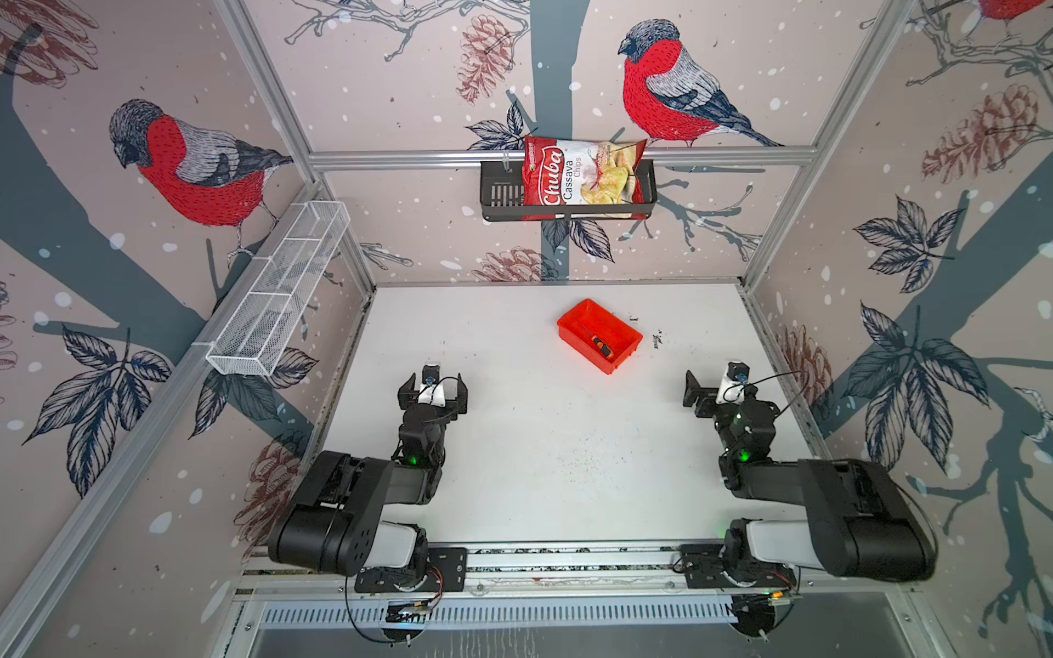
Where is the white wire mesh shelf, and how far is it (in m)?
(252, 342), 0.707 m
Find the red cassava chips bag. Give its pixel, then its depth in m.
(558, 171), 0.890 m
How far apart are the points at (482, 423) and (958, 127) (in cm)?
102.4
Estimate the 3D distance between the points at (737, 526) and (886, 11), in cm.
97.5
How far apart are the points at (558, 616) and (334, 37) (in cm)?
116.0
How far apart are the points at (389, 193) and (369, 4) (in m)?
0.395
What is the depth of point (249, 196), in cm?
79.0
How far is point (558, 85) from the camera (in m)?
0.868
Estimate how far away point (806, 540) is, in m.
0.507
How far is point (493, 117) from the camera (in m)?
0.908
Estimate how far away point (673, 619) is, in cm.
69.8
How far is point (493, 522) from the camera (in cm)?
80.6
